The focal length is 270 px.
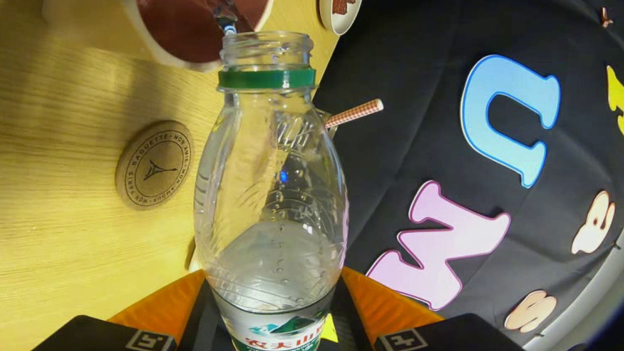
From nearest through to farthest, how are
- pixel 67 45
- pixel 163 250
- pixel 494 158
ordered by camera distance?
pixel 67 45
pixel 163 250
pixel 494 158

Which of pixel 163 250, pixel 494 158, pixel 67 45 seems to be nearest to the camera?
pixel 67 45

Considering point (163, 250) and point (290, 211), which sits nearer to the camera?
point (290, 211)

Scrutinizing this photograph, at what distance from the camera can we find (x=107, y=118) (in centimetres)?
13.9

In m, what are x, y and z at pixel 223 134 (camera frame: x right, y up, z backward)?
(-0.028, 0.015, -0.084)

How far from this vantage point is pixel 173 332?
76mm

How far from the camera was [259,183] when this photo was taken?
0.085 meters

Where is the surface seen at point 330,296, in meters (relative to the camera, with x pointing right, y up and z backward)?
(0.010, -0.064, -0.114)

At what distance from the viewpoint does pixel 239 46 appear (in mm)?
74

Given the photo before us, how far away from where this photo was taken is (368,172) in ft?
2.034

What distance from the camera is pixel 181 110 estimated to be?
207 millimetres

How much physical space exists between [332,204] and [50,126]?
157mm

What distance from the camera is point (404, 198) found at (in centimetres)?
60.9

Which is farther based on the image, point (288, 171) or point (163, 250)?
point (163, 250)

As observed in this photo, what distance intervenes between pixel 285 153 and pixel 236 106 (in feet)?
0.076

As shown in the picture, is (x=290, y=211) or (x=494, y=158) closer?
(x=290, y=211)

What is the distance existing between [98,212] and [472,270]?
77.2 centimetres

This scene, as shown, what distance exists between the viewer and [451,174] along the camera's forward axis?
0.584m

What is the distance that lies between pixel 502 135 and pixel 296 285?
67.7 centimetres

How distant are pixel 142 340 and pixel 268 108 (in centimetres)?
9.7

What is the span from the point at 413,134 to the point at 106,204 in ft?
1.947

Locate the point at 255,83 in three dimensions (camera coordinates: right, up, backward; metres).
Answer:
(-0.017, 0.032, -0.077)

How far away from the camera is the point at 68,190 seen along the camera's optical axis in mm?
124
